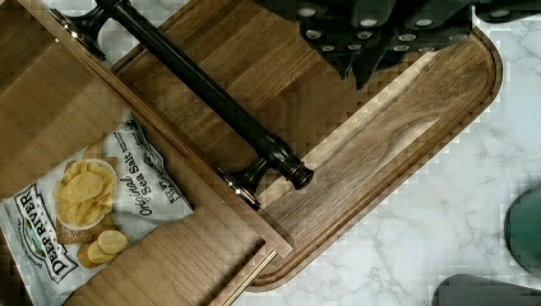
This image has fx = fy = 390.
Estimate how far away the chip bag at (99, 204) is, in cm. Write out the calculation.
Actual span ≈ 17.0 cm
Endpoints: (16, 262), (162, 161)
Span in the image = sqrt((162 - 16)^2 + (262 - 161)^2) = 178 px
Depth = focal length * actual span / span in the image = 390 * 17.0 / 178 = 37.2 cm
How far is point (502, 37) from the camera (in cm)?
44.8
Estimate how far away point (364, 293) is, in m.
0.430
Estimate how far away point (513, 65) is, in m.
0.447
